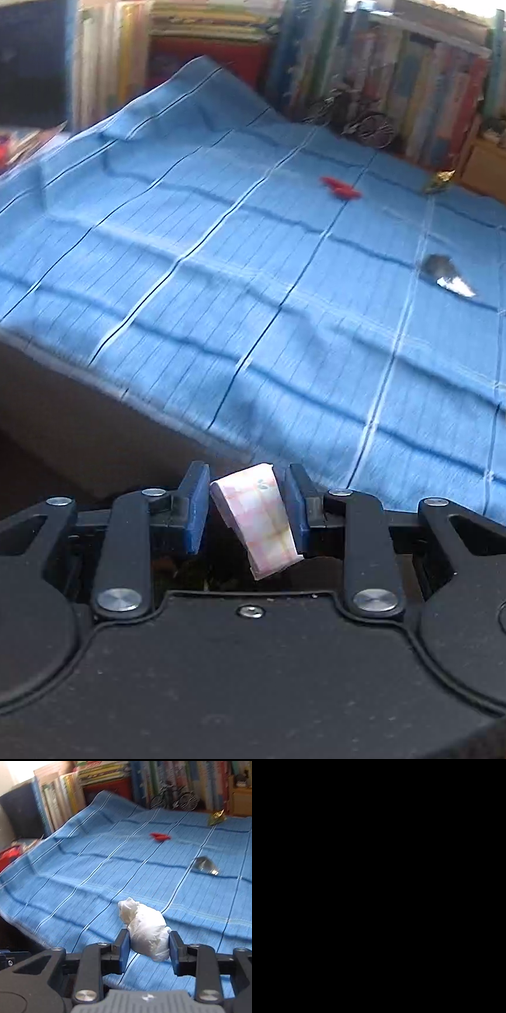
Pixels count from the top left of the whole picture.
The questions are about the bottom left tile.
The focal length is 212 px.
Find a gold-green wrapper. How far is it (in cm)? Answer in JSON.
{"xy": [216, 817], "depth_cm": 57.8}
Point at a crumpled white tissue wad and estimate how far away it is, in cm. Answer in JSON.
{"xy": [147, 930], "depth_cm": 14.0}
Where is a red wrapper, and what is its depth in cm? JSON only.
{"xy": [159, 836], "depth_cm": 56.0}
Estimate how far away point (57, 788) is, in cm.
69.0
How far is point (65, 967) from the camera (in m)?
0.08
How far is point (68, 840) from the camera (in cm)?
62.9
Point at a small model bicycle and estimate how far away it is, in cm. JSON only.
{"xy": [175, 799], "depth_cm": 71.9}
